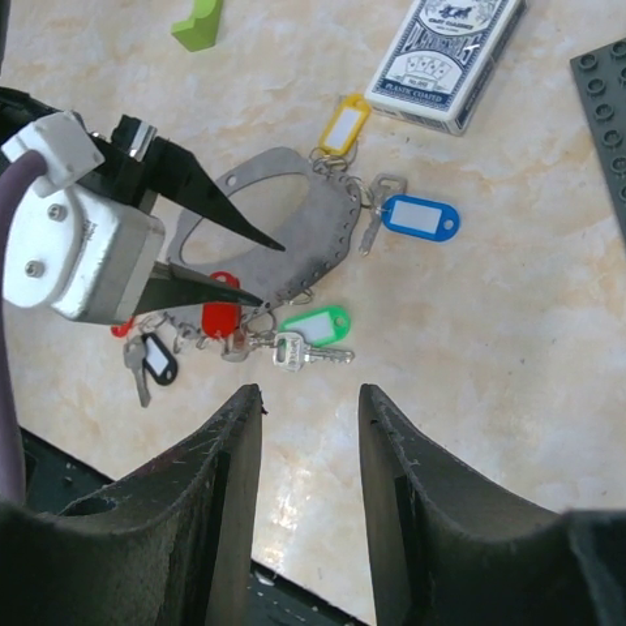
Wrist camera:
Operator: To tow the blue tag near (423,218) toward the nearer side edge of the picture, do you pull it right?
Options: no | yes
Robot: yes
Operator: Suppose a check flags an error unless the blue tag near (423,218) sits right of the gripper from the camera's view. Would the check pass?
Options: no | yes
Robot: yes
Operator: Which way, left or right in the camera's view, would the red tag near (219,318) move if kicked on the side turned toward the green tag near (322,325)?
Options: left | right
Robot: left
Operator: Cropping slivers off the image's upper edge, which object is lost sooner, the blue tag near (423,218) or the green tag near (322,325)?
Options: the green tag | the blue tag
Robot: the blue tag
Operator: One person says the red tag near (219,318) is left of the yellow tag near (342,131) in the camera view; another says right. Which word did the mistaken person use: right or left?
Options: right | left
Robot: right
